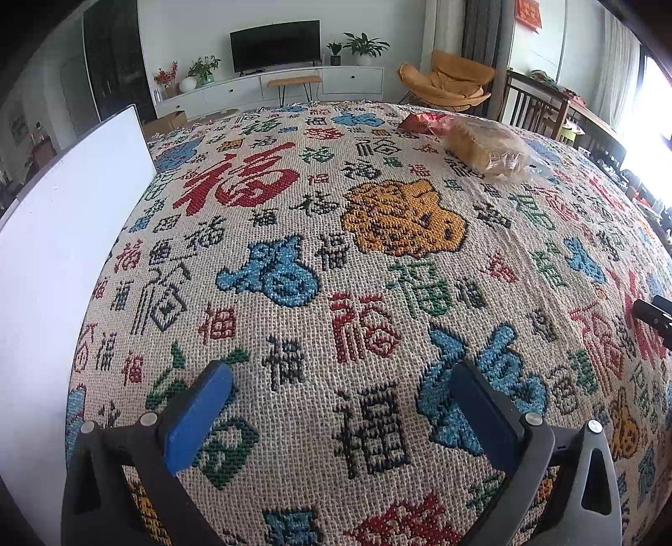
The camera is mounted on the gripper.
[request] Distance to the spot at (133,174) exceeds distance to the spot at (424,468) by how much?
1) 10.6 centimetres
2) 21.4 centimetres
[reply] 1
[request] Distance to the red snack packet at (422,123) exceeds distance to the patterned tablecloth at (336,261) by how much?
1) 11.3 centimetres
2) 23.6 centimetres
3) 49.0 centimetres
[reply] 1
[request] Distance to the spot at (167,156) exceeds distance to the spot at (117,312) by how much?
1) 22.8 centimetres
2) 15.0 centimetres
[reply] 2
